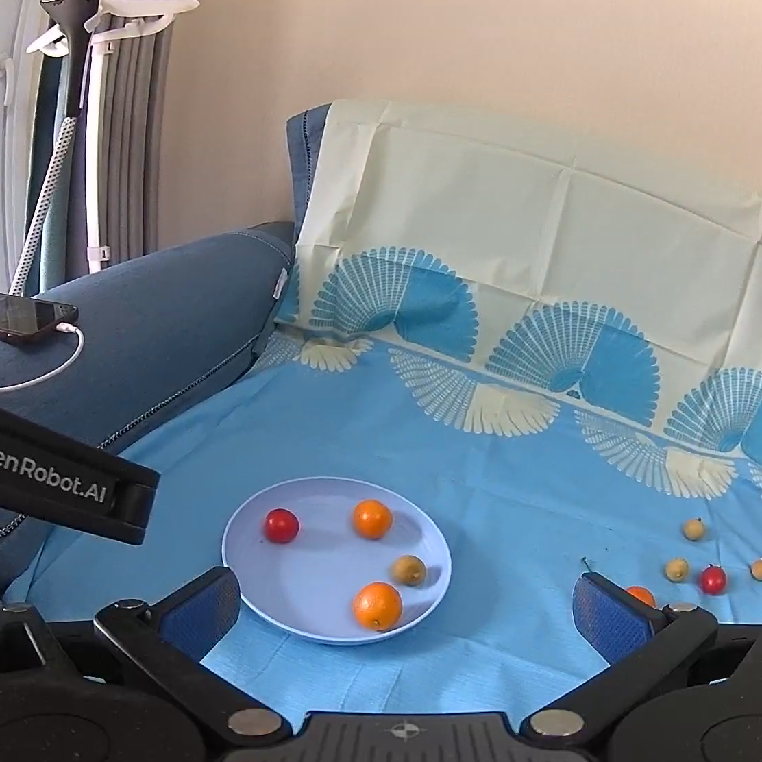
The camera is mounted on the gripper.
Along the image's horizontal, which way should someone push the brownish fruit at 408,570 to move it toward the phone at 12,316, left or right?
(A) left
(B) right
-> A
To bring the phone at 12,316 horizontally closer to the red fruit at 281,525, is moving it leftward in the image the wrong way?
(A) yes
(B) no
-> A
